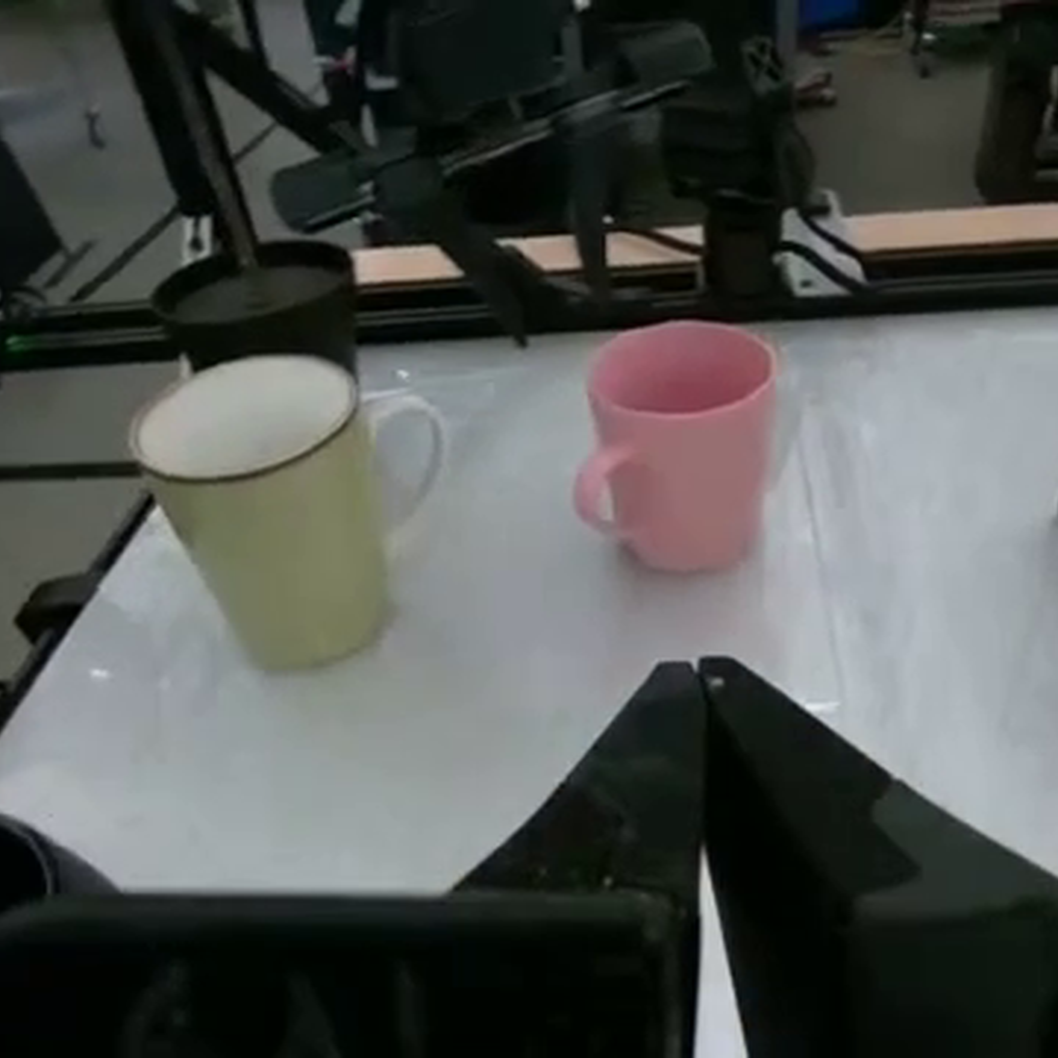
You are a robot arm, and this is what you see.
If the image were flipped top-to-bottom, would the cream mug at 251,439 lie to the right or left of the pink mug at 683,380?
left
If the image were flipped left-to-right, on which side of the cream mug at 251,439 would the pink mug at 683,380 be, right or left?
left
